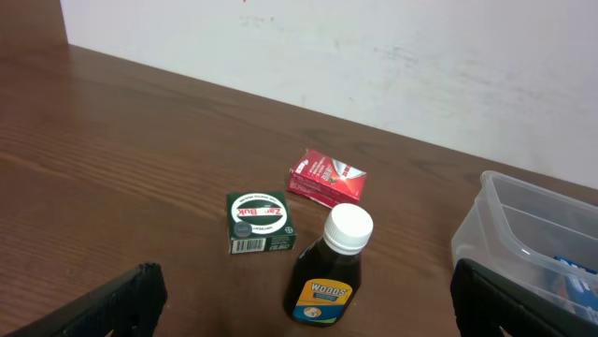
Left or right of the claw is the green Zam-Buk box at pixel <260, 224>? Use a full sentence. The side of the gripper that the green Zam-Buk box at pixel <260, 224> is on is the left.
Left or right of the claw is the white cap at pixel <349, 224>? Use a full sentence. The side of the gripper that the white cap at pixel <349, 224> is on is the right.
Left or right of the claw is the container at pixel <528, 225>? Use a full sentence. The side of the gripper that the container at pixel <528, 225> is on is the right.
how far forward must the claw go to be level with the green Zam-Buk box at pixel <260, 224>
Use metres. Use a full sentence. In the pointing direction, the distance still to close between the jaws and the green Zam-Buk box at pixel <260, 224> is 0.170 m.
